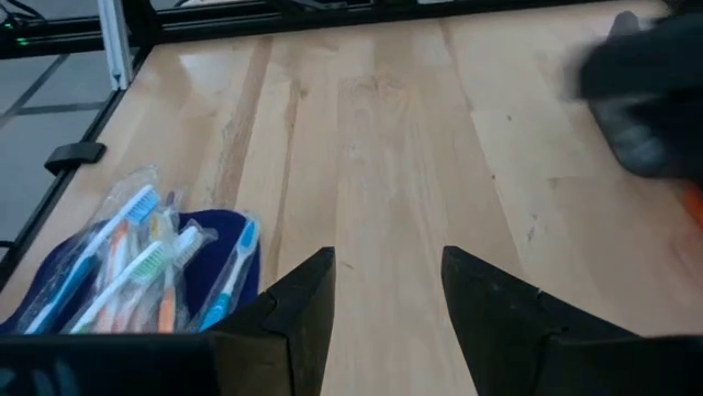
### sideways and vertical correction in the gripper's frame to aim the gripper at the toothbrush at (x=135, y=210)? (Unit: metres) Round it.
0.17 m to the left, then 0.04 m down

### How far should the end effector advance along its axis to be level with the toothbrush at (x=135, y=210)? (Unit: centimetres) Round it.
15 cm

